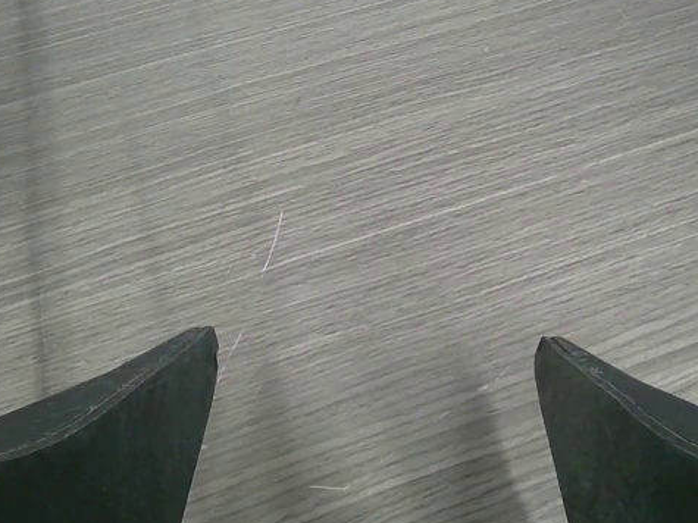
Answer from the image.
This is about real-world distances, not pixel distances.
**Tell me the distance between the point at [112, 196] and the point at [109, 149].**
26 millimetres.

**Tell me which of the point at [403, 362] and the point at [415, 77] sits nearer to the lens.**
The point at [403, 362].

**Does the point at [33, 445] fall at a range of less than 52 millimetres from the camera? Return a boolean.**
False

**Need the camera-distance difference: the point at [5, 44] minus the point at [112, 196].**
50 millimetres.

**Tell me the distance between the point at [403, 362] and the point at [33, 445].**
135 millimetres.

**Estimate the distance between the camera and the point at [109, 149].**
255 millimetres.

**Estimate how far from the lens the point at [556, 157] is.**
238 millimetres.

